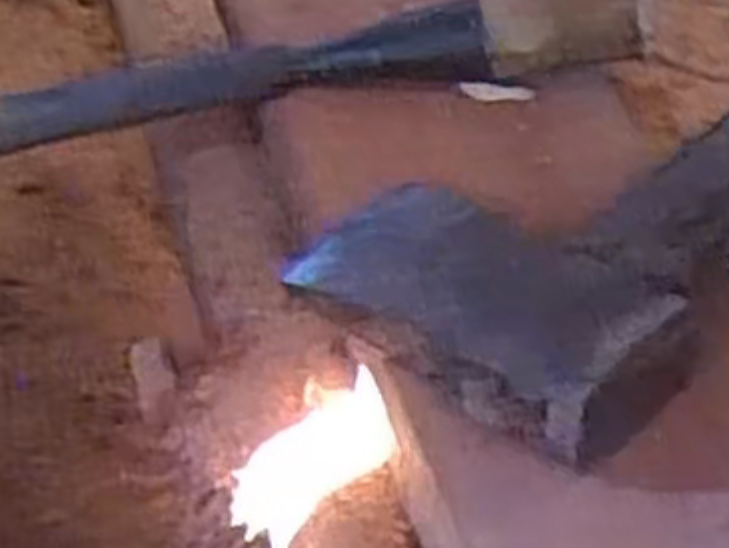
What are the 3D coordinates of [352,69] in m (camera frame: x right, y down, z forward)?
(-0.004, -0.074, 0.510)

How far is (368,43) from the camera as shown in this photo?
20.07 inches

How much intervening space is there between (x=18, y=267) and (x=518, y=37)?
480 millimetres

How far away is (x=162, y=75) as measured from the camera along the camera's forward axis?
0.507m

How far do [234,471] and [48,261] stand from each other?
0.464 meters

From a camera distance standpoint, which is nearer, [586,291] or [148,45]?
[586,291]

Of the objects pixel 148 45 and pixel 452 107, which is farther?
pixel 148 45

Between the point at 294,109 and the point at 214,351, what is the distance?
0.306ft

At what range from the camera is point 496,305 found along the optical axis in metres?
0.414

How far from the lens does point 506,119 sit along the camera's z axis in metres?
0.508

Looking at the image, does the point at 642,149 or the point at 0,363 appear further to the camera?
the point at 0,363

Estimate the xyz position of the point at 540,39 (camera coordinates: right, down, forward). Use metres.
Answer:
(0.062, -0.083, 0.494)

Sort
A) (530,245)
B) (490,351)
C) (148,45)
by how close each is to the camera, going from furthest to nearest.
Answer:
(148,45) → (530,245) → (490,351)

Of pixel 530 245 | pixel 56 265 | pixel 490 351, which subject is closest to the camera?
pixel 490 351

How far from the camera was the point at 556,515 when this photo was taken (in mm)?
394

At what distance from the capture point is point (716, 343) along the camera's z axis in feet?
1.388

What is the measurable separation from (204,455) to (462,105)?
15.4 cm

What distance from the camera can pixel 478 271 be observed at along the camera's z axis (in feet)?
1.399

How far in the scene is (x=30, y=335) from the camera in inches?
33.78

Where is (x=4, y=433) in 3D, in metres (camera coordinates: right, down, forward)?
(-0.200, 0.088, 0.803)

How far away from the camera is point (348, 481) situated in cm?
49.3

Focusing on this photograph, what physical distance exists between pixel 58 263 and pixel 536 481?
58.1 cm
